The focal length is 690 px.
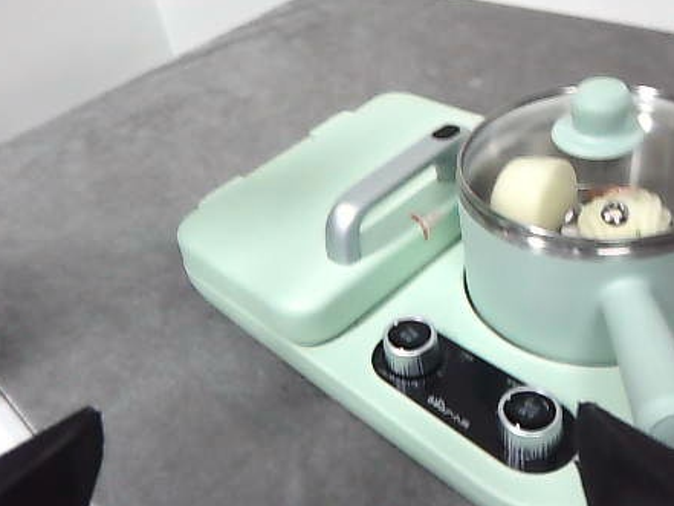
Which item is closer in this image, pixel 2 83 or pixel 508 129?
pixel 508 129

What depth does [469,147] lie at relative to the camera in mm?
428

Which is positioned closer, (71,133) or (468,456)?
(468,456)

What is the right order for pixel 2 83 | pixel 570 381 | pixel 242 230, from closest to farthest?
pixel 570 381
pixel 242 230
pixel 2 83

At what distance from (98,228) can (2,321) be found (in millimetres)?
133

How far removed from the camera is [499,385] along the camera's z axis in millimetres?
395

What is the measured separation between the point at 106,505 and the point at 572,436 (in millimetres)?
294

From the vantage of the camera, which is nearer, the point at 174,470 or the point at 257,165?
the point at 174,470

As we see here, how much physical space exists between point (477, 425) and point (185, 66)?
0.752 meters

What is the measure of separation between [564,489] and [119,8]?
1537 millimetres

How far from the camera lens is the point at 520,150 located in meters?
0.445

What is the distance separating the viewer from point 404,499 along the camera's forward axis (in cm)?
41.3

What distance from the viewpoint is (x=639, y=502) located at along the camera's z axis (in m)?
0.098

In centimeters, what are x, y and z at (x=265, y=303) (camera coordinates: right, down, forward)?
(-4.7, 3.3, 44.6)

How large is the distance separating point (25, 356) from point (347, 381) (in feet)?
0.995

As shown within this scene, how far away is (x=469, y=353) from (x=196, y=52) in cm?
74.5

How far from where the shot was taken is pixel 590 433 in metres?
0.114

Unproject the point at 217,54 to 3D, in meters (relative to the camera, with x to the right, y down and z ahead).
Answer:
(-0.170, -0.283, 0.988)

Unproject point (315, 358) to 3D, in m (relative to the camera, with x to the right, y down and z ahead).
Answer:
(-0.014, 0.067, 0.437)

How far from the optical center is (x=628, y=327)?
337 millimetres

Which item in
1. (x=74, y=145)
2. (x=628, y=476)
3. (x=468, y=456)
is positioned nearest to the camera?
(x=628, y=476)

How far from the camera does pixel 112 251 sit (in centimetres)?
66.2

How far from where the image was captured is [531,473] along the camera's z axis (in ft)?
1.150
